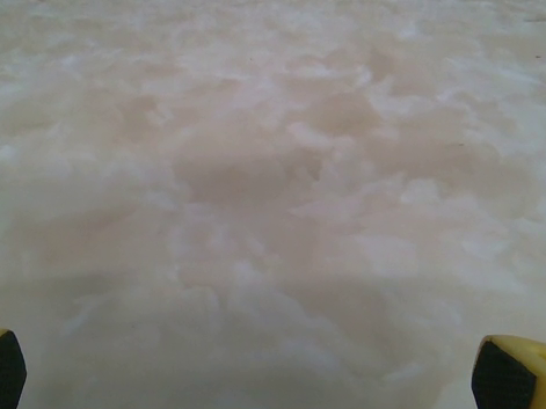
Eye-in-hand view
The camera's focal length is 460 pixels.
[request] Range to point x=352, y=330? [centimeters] No need to be exact.
[reply] 17cm
[request] Range to point x=350, y=401? [centimeters] No need to be exact.
[reply] 15cm
[request] Range to point x=2, y=160? [centimeters] No need to be exact.
[reply] 22cm
[request] Range to point x=135, y=96? [centimeters] No need to be exact.
[reply] 25cm
[request] Range to point x=66, y=389? [centimeters] No need to be exact.
[reply] 15cm
[request] Range to point x=402, y=192? [centimeters] No need to be exact.
[reply] 21cm
[request] Depth to point x=508, y=313, please. [centimeters] No need to be exact.
[reply] 18cm
